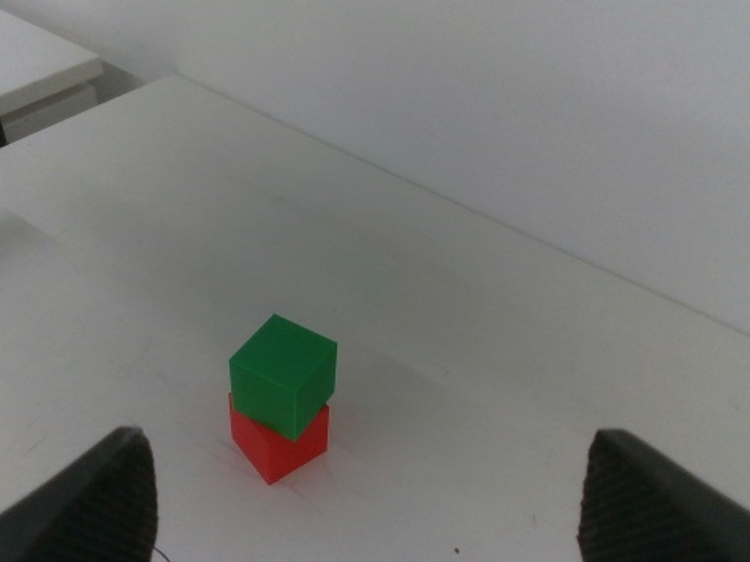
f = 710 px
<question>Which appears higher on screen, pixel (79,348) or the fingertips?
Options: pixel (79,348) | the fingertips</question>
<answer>pixel (79,348)</answer>
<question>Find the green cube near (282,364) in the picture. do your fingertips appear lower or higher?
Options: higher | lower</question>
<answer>lower</answer>
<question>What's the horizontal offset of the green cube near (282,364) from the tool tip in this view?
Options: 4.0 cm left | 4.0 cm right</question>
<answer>4.0 cm left</answer>
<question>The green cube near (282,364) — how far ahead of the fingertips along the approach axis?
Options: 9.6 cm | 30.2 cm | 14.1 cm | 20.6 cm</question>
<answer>30.2 cm</answer>
